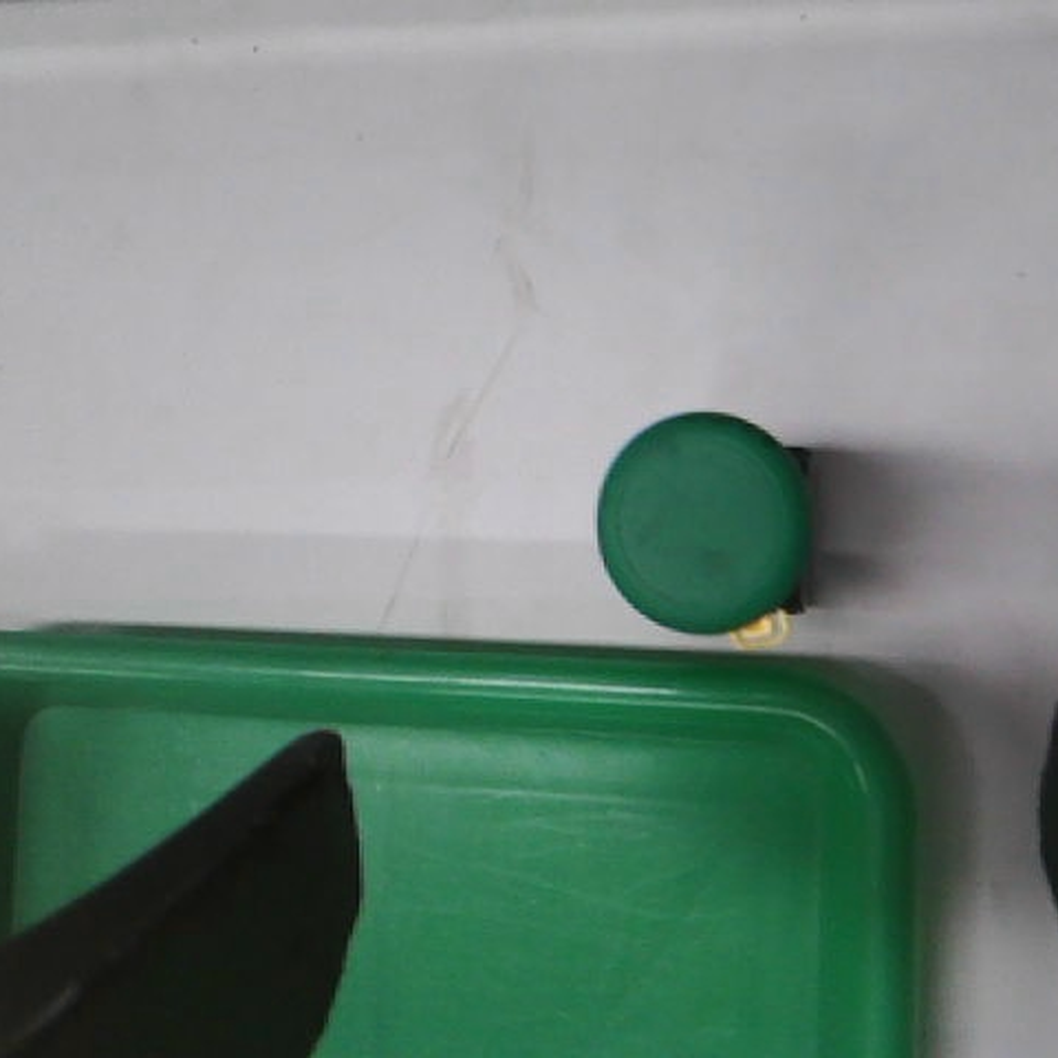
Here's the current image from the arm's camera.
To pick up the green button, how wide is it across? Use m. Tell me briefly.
Around 0.038 m across.
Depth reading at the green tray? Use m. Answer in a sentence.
I'd estimate 0.269 m.
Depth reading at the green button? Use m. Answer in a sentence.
I'd estimate 0.190 m.
